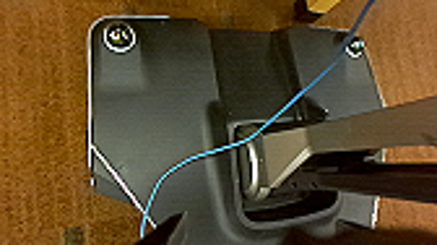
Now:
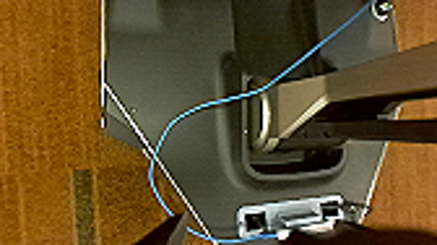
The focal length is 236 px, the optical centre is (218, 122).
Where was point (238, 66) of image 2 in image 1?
[222, 116]
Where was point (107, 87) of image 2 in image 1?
[94, 147]
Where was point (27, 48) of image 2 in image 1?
[17, 108]
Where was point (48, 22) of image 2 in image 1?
[37, 82]
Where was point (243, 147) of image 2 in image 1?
[235, 197]
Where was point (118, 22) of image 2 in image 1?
[104, 84]
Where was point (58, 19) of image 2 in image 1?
[48, 78]
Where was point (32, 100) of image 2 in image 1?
[21, 159]
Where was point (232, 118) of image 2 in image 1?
[222, 168]
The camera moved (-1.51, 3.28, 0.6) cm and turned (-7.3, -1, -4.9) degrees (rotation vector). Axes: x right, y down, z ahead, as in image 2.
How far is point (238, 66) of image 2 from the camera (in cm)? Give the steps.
Match in image 1: (222, 116)
Lens distortion: small
Corrected for the turn = (222, 116) rotated by (7.3, 1, 4.9) degrees = (228, 86)
Disparity in y = 86 - 66 = 20 px
Pixels from centre = 86 - 122 = -36 px
Depth = (focal length * move down - pixels from centre * move ahead) / disparity = (236 * 3.28 - (-36) * 0.6) / 20 = (774.08 - (-21.6)) / 20 = 795.68 / 20 = 39.8 cm
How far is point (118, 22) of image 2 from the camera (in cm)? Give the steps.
Match in image 1: (104, 84)
Lens distortion: small
Corrected for the turn = (104, 84) rotated by (7.3, 1, 4.9) degrees = (111, 43)
Disparity in y = 43 - 22 = 21 px
Pixels from centre = 43 - 122 = -79 px
Depth = (focal length * move down - pixels from centre * move ahead) / disparity = (236 * 3.28 - (-79) * 0.6) / 21 = (774.08 - (-47.4)) / 21 = 821.48 / 21 = 39.1 cm
